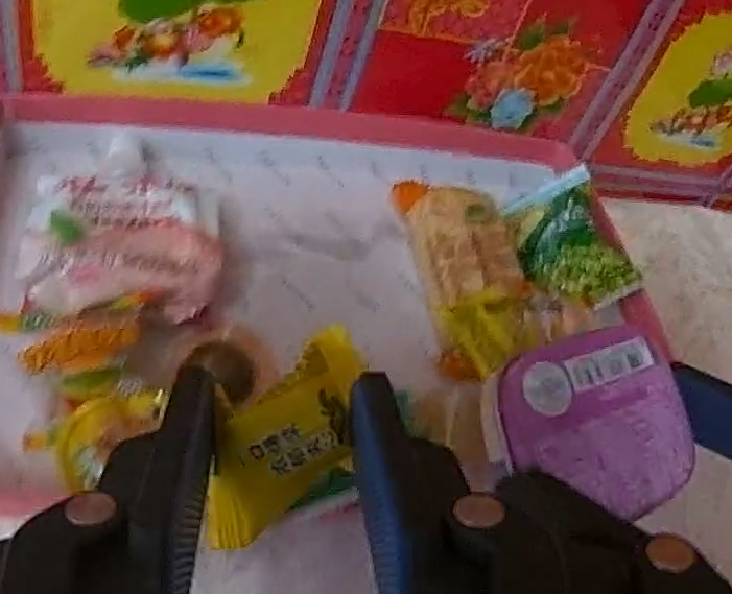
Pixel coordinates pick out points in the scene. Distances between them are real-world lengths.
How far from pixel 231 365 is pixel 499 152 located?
0.184m

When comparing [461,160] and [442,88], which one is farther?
[461,160]

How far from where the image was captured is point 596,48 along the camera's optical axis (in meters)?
0.280

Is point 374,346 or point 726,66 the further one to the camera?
point 726,66

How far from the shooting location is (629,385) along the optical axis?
0.148 metres

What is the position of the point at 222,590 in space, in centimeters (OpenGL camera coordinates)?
(-4.2, -9.3, -18.2)

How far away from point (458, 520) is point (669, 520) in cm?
21.4

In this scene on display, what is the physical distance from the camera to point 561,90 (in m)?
0.299

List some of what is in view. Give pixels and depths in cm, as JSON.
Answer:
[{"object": "yellow snack packet", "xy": [287, 446], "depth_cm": 12.3}, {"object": "green packet", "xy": [580, 253], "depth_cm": 27.5}, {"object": "pink pouch", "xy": [120, 247], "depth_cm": 20.3}]

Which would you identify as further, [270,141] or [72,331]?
[270,141]

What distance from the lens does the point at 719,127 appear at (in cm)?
34.1

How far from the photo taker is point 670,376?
154 mm

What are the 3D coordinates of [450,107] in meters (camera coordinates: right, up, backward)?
(0.042, 0.090, -0.295)

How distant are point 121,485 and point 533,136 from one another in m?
0.290

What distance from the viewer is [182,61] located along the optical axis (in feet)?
0.796

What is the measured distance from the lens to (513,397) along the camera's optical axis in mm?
136

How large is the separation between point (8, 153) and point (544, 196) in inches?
9.76

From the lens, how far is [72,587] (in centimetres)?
6.4
